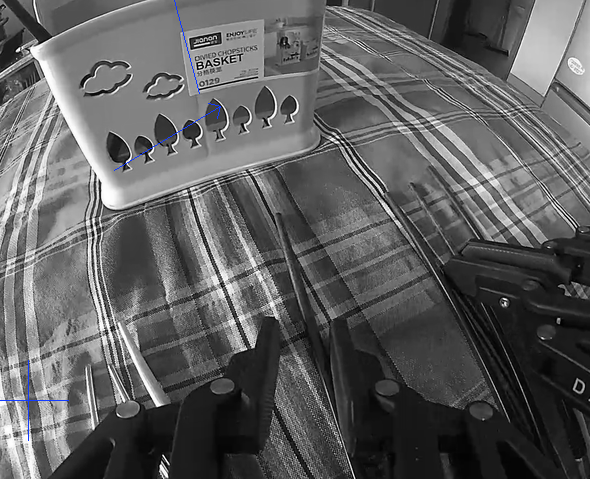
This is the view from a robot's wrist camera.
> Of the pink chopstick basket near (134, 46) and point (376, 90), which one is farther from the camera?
Probably point (376, 90).
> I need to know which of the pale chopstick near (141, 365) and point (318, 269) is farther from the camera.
Point (318, 269).
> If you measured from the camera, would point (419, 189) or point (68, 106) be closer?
Point (68, 106), by the look of it.
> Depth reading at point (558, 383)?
Roughly 6.1 centimetres.
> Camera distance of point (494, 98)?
About 26.0 centimetres from the camera.
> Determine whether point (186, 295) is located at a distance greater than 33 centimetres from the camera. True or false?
false
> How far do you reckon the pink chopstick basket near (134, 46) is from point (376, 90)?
~20.2 centimetres
